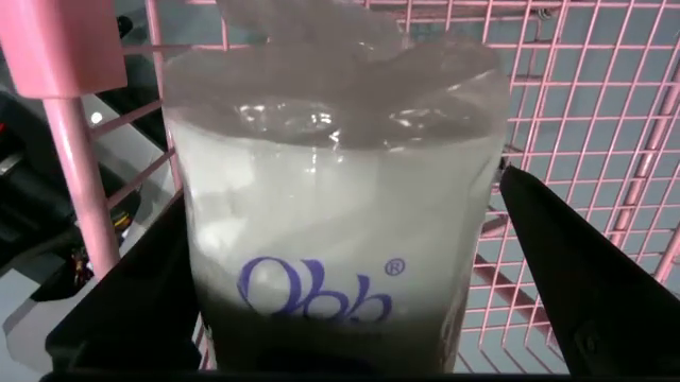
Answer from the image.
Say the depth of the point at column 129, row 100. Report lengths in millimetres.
It's 637 mm away.

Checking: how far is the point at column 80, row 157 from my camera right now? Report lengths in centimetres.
Around 10.0 cm.

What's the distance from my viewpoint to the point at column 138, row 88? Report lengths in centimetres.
It's about 71.7 cm away.

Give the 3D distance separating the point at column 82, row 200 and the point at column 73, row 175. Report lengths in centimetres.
It comes to 0.8 cm.

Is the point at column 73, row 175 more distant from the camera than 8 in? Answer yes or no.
no

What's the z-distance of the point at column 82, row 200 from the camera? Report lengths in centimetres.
About 10.5 cm from the camera.

